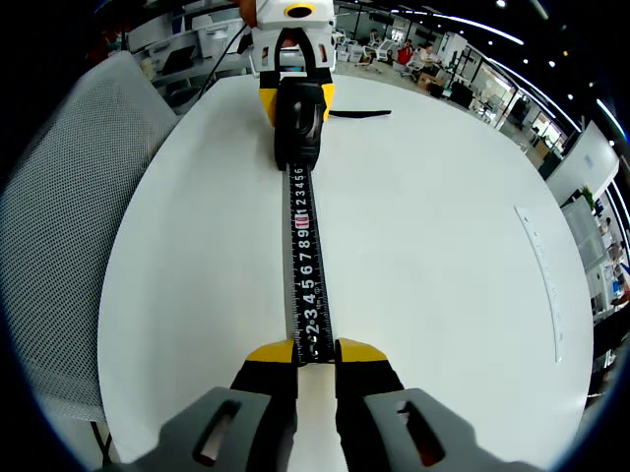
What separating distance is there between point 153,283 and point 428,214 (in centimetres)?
26.6

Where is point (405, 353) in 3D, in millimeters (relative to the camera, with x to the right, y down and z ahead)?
(64, 81, 127)

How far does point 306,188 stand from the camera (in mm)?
173

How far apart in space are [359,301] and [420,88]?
173.45 inches

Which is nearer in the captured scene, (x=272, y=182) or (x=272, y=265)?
(x=272, y=265)

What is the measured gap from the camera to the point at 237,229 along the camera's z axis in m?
0.161

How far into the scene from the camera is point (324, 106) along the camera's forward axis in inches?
6.46

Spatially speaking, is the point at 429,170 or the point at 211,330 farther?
the point at 429,170

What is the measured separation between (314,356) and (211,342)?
71mm

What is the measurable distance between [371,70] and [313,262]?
4.373 meters

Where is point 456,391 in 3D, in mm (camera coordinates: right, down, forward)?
(115, 124, 111)

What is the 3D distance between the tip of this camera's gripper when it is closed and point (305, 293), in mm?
32

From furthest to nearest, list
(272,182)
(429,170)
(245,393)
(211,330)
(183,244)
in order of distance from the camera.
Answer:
1. (429,170)
2. (272,182)
3. (183,244)
4. (211,330)
5. (245,393)

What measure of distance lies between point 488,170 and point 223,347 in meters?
0.482

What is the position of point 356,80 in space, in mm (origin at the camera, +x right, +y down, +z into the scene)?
(101, -420, 410)

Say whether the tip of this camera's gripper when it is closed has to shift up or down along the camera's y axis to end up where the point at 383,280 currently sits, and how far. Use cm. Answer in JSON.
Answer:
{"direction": "up", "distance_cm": 3.2}

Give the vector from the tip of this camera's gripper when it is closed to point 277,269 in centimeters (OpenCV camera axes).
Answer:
(-3.3, -4.2, 2.3)

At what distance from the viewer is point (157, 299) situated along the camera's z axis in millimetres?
123

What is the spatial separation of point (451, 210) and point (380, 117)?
0.204 m

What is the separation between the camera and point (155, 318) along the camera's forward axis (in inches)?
4.54

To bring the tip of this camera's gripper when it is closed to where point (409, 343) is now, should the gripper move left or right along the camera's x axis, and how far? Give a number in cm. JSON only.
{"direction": "right", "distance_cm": 6.4}

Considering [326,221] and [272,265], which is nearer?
[272,265]

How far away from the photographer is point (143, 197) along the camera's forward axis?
167 mm

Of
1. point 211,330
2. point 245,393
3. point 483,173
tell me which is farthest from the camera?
point 483,173

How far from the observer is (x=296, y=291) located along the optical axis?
0.421 ft

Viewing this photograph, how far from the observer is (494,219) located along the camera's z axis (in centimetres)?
21.6

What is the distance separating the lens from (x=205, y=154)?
0.205 meters
